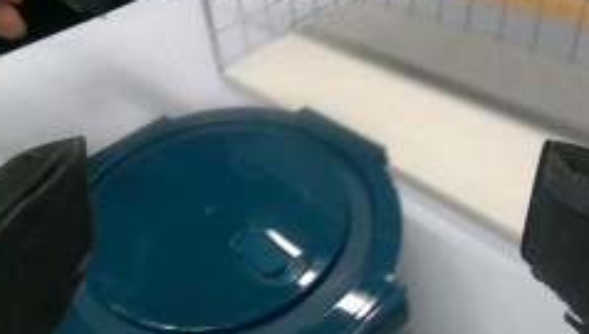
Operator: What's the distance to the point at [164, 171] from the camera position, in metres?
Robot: 0.236 m.
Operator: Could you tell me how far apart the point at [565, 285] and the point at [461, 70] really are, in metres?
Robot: 0.309 m.
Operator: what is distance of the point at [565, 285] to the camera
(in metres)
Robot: 0.086 m.
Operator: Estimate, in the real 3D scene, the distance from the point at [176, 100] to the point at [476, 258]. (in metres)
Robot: 0.241 m.
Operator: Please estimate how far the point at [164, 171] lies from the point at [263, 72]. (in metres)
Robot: 0.181 m.
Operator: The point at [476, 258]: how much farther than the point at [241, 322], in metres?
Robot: 0.099 m.
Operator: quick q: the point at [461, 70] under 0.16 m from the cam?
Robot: No.
